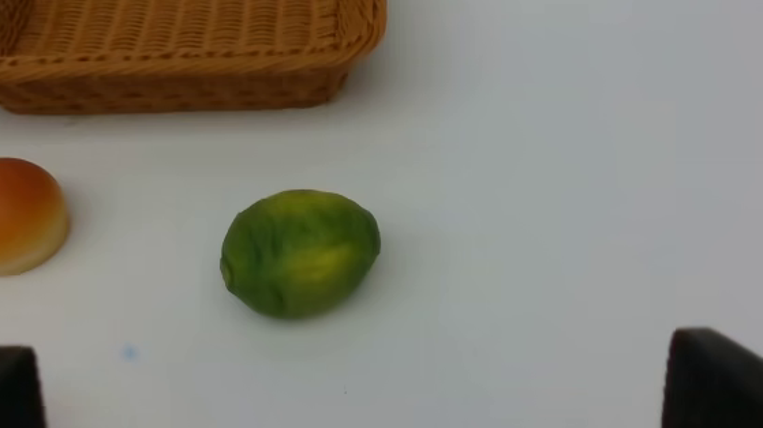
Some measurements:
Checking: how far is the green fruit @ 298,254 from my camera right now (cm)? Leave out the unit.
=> 39.8
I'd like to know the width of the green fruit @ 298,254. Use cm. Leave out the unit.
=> 8.1
